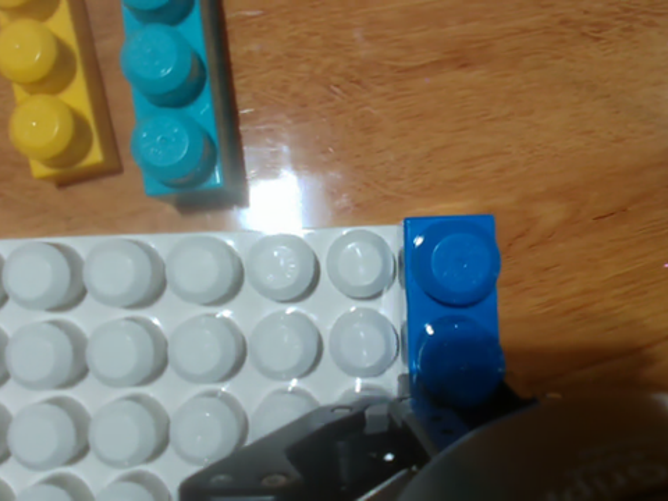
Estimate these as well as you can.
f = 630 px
How much further away from here is point 486,183 than point 162,369? A rough figure will do.
About 6 centimetres
what depth is point 324,67 at
A rough figure will do.
About 29 centimetres
From the viewpoint of this shot, is point 344,258 under 34 centimetres away?
Yes
Is point 561,139 or is point 59,391 the farther one from the camera?
Point 561,139
Along the viewing direction, how far away is point 476,56? A rough figure will do.
About 28 centimetres
How far apart are point 476,56 and point 324,67 in real space, point to point? A rough figure will do.
About 7 centimetres
